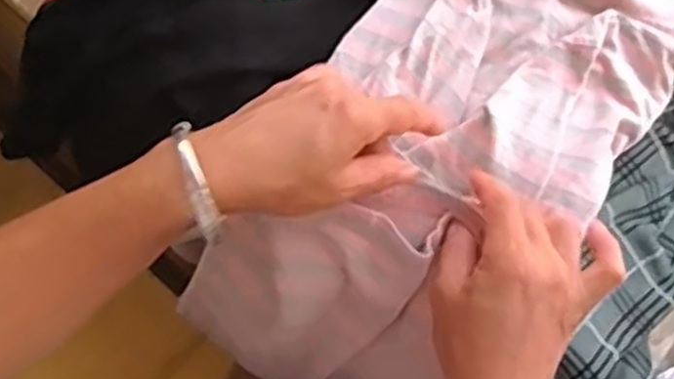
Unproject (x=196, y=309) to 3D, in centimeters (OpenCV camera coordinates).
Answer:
(-10.5, 8.9, 58.9)

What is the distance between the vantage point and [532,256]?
0.421 metres

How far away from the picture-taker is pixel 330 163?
416mm

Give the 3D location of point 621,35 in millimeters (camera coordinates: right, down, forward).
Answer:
(202, -110, 545)

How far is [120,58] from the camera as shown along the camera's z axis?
602mm

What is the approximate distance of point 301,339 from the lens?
1.759 ft

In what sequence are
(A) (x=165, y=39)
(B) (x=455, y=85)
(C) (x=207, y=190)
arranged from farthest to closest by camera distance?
(A) (x=165, y=39), (B) (x=455, y=85), (C) (x=207, y=190)

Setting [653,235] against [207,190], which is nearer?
[207,190]

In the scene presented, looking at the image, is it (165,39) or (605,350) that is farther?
(165,39)

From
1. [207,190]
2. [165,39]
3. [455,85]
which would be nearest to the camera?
[207,190]

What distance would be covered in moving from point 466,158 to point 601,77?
120 millimetres

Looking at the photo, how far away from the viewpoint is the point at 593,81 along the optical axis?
53.8 cm

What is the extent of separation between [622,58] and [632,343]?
0.200 metres

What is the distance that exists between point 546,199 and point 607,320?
0.109m

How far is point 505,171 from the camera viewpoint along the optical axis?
1.641 ft

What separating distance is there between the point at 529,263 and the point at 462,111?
142 millimetres

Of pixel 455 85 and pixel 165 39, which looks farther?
pixel 165 39

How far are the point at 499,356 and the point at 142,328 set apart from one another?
4.000 feet

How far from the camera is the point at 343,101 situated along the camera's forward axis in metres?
0.418

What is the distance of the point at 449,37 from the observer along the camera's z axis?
0.540 meters

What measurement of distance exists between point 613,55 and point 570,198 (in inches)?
4.49

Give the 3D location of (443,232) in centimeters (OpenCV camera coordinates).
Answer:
(6.7, 2.7, 48.8)

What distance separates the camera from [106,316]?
1.497 meters
